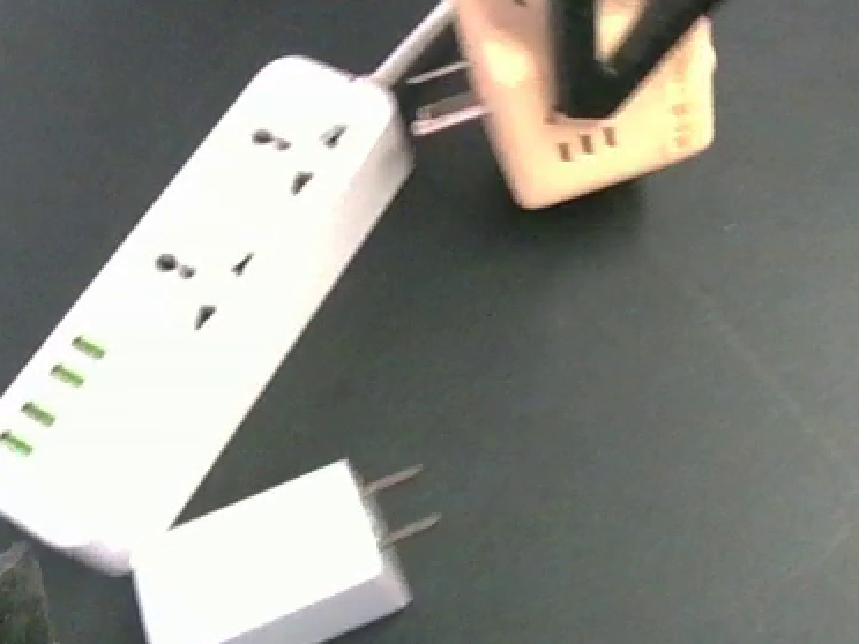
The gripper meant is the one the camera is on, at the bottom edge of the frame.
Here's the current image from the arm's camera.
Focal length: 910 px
What's the distance from the claw tips to the white socket block at [257, 582]?
1. 114 millimetres
2. 74 millimetres
1
What's the forward offset of the power strip at [123, 409] from the fingertips along the tool axis?
1. 131 millimetres
2. 63 millimetres
1
Would a move to the left bring the gripper in line with the power strip at [123, 409]?
1. No
2. Yes
2
